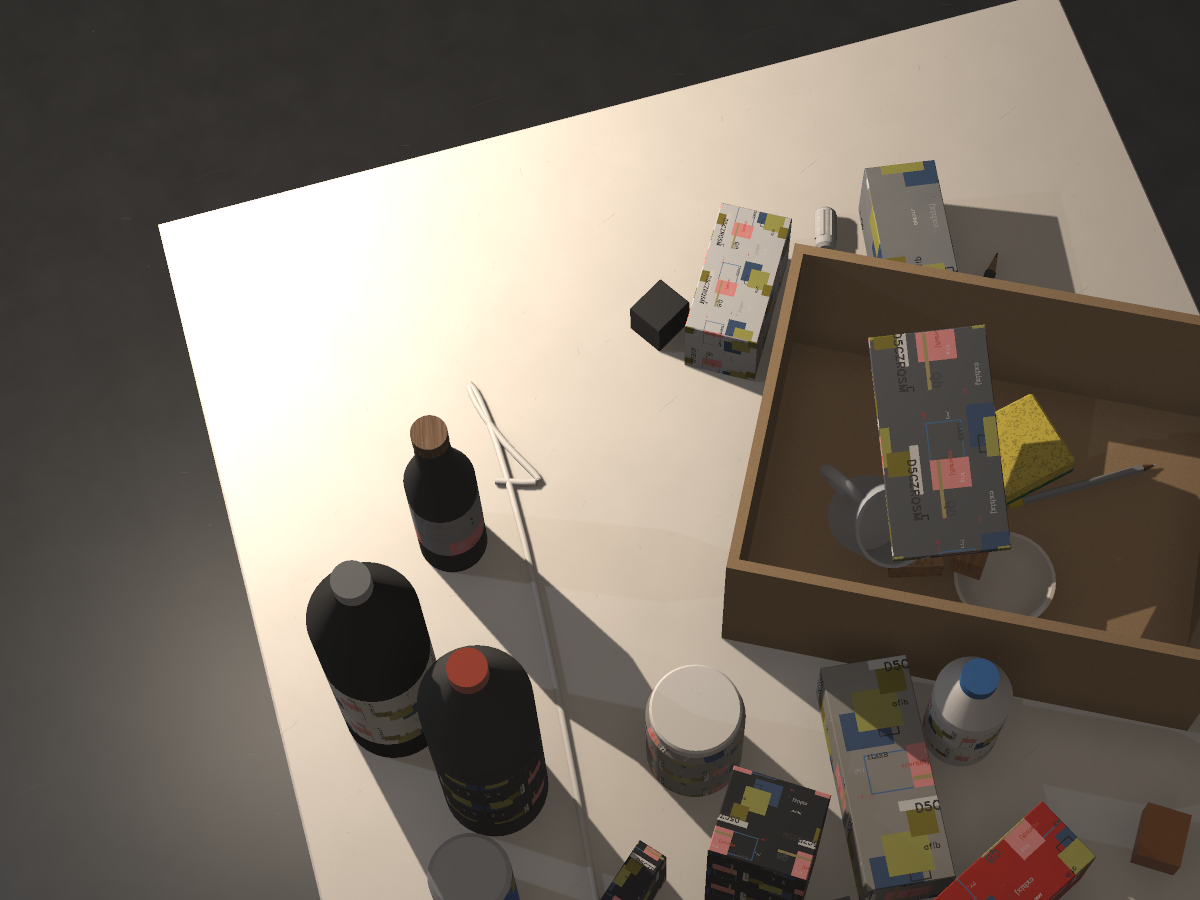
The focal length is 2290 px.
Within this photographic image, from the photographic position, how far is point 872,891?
1.825 meters

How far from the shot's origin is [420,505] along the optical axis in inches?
74.17

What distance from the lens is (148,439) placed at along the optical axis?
2.840m

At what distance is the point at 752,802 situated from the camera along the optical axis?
171.5cm

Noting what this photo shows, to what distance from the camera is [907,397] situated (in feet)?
6.151

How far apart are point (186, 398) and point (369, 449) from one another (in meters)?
0.861

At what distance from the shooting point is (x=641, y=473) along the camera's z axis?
204.4 centimetres

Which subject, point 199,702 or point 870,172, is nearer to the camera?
point 870,172

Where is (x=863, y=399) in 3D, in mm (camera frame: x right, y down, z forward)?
(237, -45, 2064)

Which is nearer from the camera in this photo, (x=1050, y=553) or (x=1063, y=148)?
(x=1050, y=553)

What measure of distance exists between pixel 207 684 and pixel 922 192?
1.114 meters

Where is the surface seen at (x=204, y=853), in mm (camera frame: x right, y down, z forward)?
(-453, 462, 2626)

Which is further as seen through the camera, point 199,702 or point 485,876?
point 199,702

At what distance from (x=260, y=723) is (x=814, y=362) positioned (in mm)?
938

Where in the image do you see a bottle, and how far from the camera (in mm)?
(372, 653), 1722 mm

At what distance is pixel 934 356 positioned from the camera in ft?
6.154

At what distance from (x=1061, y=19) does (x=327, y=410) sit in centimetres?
80.7

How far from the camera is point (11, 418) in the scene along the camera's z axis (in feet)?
9.373
